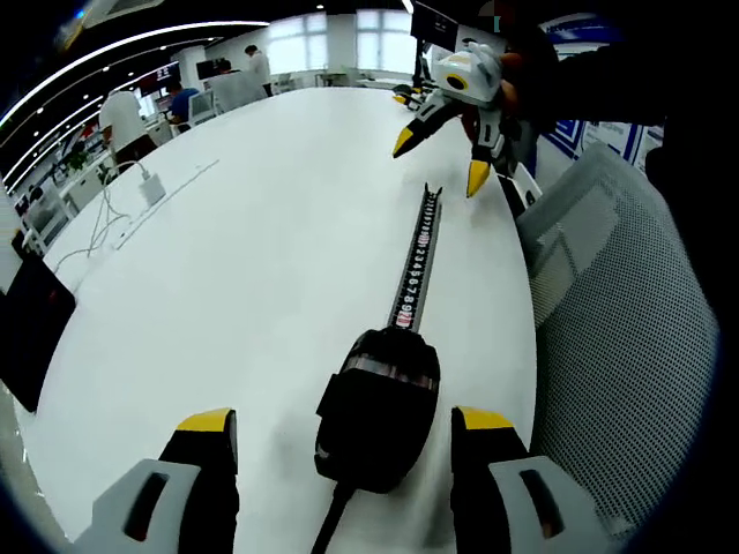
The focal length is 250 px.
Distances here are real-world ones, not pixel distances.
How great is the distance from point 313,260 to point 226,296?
0.295ft

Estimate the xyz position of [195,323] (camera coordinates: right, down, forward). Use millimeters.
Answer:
(-147, 31, 188)

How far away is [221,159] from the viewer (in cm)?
40.8

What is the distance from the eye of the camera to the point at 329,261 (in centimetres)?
23.0

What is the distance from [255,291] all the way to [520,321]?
0.246m

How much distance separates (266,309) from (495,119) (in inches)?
13.51

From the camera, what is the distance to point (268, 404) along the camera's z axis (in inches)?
6.00

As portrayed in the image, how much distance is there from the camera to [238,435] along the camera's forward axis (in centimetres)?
13.6

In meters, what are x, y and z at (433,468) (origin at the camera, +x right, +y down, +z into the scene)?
(0.051, 0.119, 0.126)

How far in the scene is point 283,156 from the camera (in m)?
0.386

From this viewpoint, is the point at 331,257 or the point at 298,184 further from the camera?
the point at 298,184

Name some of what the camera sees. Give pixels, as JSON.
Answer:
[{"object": "tape measure case", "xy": [380, 404]}]

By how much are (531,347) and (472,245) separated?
12.7 cm

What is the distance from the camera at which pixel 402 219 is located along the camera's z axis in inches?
10.51

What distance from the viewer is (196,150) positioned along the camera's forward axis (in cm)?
48.0

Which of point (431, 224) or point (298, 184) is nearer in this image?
point (431, 224)

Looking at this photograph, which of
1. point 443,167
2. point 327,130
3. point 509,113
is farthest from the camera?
point 327,130

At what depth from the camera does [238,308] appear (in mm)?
199
